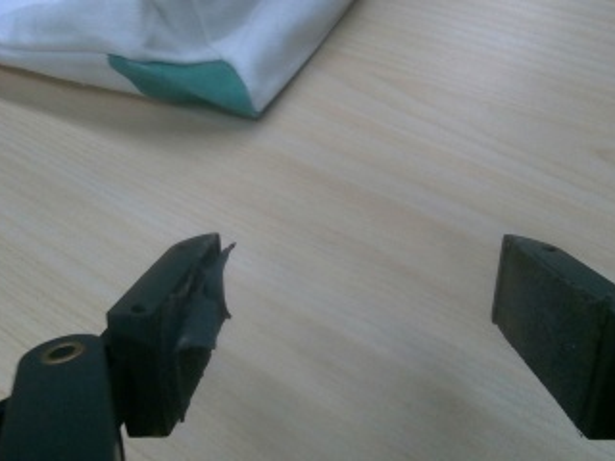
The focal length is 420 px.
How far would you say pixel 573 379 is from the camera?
7.2 centimetres

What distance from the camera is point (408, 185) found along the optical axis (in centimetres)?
16.8

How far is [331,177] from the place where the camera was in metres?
0.17

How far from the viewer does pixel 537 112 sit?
0.599 feet

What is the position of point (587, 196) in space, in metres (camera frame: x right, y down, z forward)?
(0.109, -0.013, 0.159)

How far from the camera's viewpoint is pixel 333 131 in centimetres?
18.5

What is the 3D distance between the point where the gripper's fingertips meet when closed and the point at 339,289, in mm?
40

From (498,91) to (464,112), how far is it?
0.074 feet

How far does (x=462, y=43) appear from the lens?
0.686ft

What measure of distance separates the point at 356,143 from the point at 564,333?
0.406ft

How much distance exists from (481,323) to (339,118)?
0.348ft

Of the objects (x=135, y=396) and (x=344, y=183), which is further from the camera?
(x=344, y=183)

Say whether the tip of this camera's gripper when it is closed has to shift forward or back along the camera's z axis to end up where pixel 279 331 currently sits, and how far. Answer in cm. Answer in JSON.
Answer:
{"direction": "forward", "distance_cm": 3.1}

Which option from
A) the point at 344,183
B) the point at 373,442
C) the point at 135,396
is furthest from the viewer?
the point at 344,183

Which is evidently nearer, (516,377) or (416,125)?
(516,377)

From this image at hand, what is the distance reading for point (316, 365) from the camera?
0.14 meters

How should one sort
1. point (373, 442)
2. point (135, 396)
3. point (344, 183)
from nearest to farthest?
point (135, 396) < point (373, 442) < point (344, 183)

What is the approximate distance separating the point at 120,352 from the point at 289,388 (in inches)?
3.07

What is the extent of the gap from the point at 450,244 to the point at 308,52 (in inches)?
4.90

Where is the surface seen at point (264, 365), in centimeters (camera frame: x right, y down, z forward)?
(-1.4, 4.5, 13.8)

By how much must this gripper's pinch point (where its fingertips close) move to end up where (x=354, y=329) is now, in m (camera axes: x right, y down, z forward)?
(0.004, 0.027, 0.030)

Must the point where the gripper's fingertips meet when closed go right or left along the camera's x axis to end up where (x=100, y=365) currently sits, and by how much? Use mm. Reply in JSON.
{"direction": "left", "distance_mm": 42}

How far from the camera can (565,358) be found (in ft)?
0.24

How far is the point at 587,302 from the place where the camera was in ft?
0.23

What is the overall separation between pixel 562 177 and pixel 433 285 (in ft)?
0.24

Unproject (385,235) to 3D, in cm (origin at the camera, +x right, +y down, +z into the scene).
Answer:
(3.0, 0.2, 15.8)

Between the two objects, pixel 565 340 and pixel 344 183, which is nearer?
pixel 565 340
